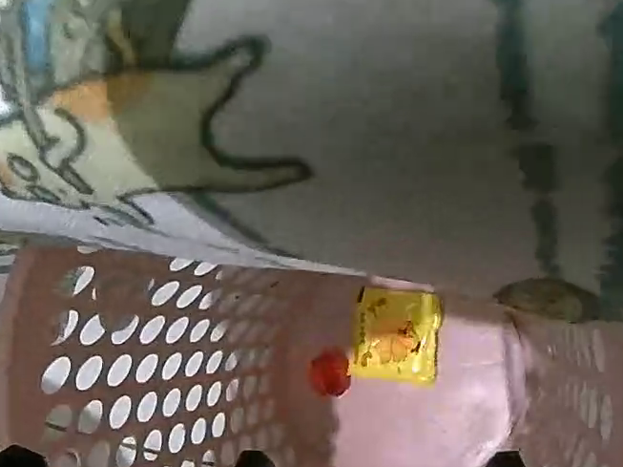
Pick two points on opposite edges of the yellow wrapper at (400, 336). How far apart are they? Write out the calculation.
Physical size ≈ 5.2 cm
Opposite edges: (354, 331), (437, 340)
Size in the image = sqrt((437 - 354)^2 + (340 - 331)^2) = 83 px
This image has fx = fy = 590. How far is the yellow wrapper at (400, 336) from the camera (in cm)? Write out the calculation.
Depth = focal length * physical size / size in the image = 590 * 5.2 / 83 = 37.0 cm
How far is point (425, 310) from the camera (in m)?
0.351
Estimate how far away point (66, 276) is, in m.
0.219
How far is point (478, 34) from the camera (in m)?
0.040
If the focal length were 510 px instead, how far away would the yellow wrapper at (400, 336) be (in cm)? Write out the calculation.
Depth = focal length * physical size / size in the image = 510 * 5.2 / 83 = 32.0 cm
